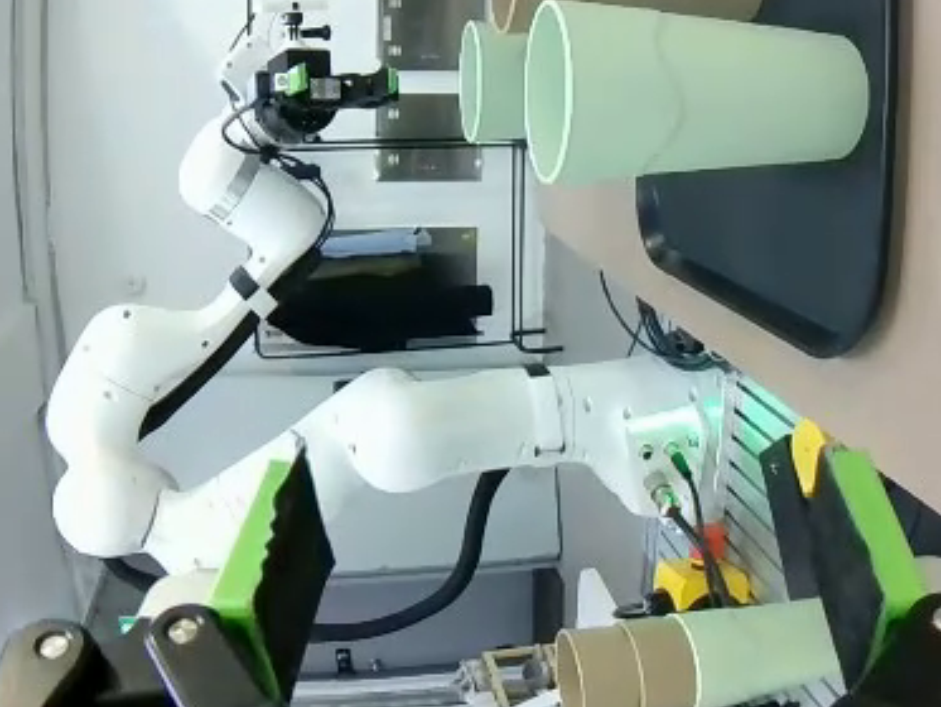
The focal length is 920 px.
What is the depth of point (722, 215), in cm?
60.5
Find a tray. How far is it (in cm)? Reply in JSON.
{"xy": [785, 243], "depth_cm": 51.9}
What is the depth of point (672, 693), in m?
0.62
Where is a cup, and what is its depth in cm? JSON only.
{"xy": [634, 92], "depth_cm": 39.5}
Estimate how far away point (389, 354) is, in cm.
425.9
